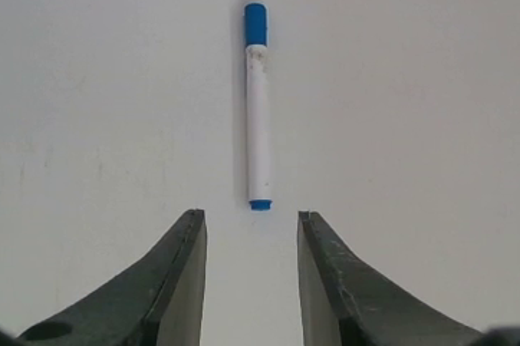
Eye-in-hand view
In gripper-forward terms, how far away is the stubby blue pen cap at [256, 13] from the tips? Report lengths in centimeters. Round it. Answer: 24
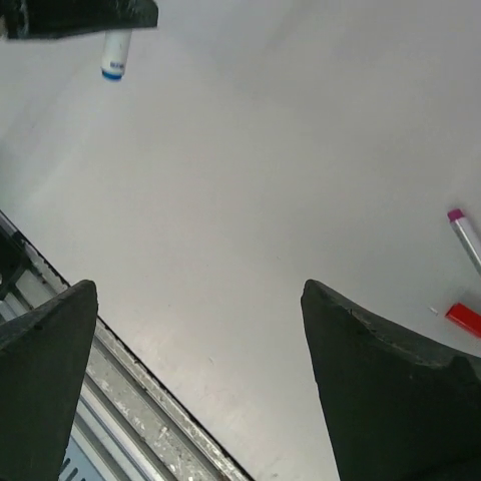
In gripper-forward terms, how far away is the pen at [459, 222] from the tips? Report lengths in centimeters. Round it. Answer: 10
